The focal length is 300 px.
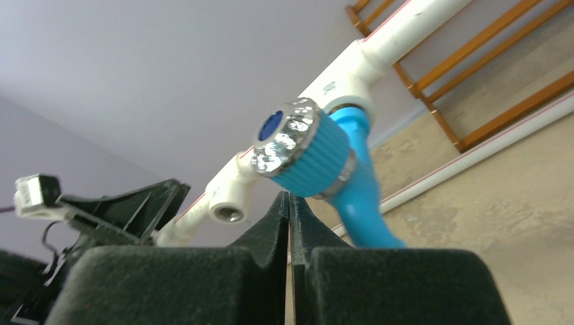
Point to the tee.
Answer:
[345, 84]

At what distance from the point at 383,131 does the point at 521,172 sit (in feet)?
1.10

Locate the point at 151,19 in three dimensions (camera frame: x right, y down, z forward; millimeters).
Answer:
(-278, -291, 572)

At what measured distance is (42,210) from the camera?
0.33m

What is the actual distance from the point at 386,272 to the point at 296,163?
0.277ft

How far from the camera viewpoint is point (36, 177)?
1.084 feet

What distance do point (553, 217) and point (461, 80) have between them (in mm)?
344

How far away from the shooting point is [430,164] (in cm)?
59.6

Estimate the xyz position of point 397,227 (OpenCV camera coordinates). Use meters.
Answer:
(0.209, 0.120, 0.583)

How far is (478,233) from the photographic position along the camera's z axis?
1.500 feet

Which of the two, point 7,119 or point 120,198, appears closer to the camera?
point 120,198

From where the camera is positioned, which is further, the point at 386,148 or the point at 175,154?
the point at 175,154

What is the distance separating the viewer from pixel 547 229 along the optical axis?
1.284ft

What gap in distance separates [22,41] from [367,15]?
0.71 m

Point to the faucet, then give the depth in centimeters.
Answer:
[304,159], 11.6 centimeters

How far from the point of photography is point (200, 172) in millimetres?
868

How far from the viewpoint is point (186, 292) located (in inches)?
1.25

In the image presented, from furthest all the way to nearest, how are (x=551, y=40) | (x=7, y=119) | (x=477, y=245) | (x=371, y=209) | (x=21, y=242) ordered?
(x=7, y=119) → (x=21, y=242) → (x=551, y=40) → (x=477, y=245) → (x=371, y=209)

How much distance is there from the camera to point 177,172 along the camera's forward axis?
2.871 ft
